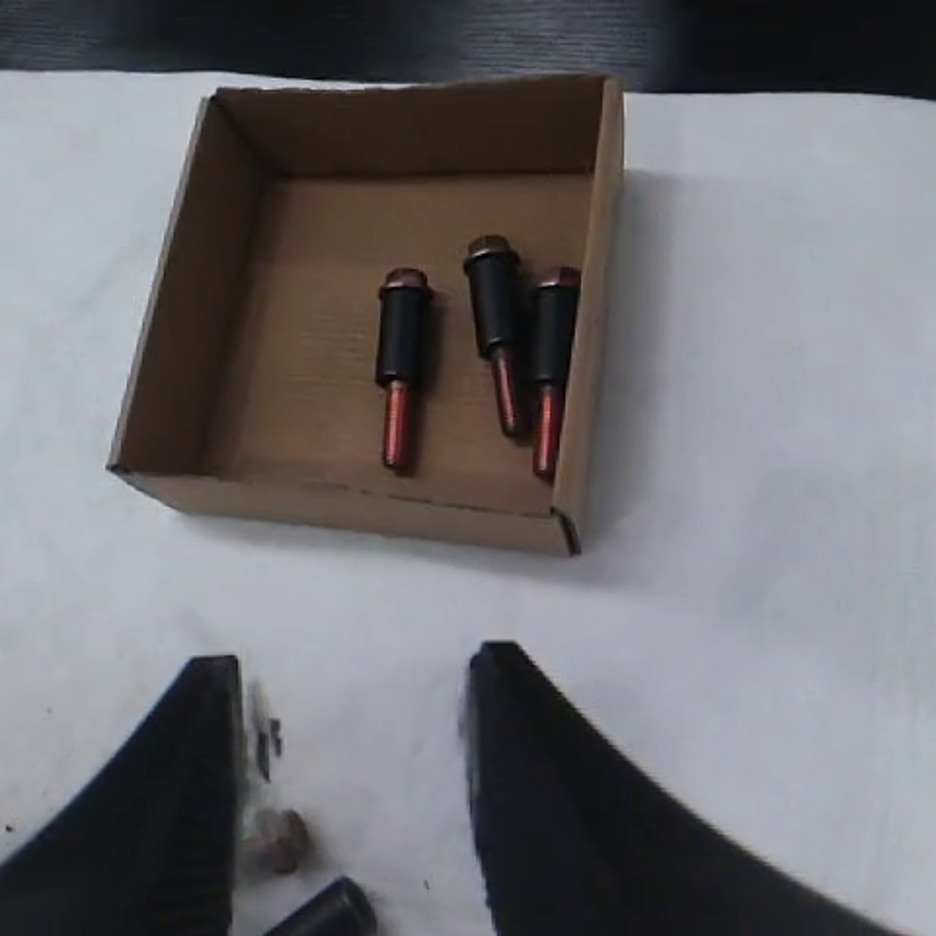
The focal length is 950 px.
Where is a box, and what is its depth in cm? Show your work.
Pixel: (188, 293)
Edge pixels: (342, 526), (391, 88)
Span in the image = sqrt((391 - 342)^2 + (526 - 88)^2) = 441 px
Actual span: about 15.5 cm
Distance = focal length * actual span / span in the image = 950 * 15.5 / 441 = 33.4 cm
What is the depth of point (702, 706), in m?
0.285
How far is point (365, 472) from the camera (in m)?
0.343
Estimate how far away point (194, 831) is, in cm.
8.1
